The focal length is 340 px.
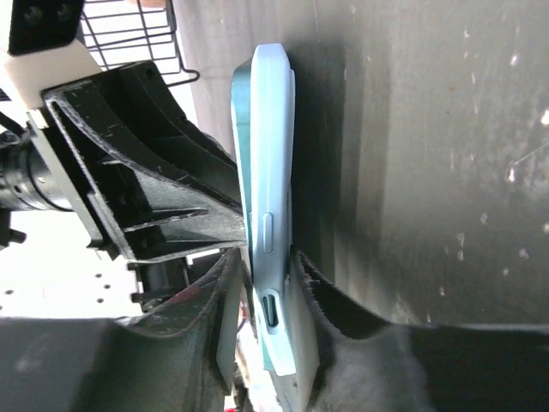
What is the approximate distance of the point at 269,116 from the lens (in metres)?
0.11

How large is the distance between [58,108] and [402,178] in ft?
0.51

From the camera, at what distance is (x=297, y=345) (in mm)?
110

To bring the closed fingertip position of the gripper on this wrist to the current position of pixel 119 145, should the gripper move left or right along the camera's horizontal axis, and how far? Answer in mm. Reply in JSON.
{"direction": "left", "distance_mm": 72}

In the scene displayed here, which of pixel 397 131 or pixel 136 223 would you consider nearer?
pixel 397 131

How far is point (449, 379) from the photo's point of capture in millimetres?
31

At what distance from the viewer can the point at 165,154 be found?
0.20 metres

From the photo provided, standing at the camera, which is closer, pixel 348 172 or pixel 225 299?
pixel 225 299

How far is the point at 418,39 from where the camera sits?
76 millimetres

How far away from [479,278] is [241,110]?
0.10 m

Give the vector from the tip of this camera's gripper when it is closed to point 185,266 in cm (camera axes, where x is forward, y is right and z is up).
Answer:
(36.4, -13.2, -6.8)

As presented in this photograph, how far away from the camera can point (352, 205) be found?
12.6 cm

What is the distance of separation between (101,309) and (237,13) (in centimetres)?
40.2

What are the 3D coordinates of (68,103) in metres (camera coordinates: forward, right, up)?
(0.151, -0.094, 0.048)

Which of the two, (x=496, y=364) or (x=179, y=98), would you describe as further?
(x=179, y=98)

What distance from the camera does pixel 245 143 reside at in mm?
131

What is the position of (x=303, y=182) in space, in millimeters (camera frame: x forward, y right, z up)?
(173, 15, 14)

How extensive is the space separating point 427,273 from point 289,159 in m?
0.06

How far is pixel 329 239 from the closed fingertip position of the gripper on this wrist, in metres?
0.03

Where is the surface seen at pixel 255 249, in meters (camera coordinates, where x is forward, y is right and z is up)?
(0.129, -0.007, -0.015)

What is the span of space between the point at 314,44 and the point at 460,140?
7.6cm

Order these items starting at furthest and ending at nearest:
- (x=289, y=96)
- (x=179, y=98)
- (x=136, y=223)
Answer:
(x=179, y=98), (x=136, y=223), (x=289, y=96)

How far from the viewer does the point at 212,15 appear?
296 mm

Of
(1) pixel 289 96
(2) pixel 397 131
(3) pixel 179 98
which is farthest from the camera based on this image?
(3) pixel 179 98

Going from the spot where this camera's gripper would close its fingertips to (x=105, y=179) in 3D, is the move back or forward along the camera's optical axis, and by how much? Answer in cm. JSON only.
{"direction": "forward", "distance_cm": 2.8}

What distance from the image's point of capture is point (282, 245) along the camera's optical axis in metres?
0.13

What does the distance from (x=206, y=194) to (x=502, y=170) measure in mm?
138
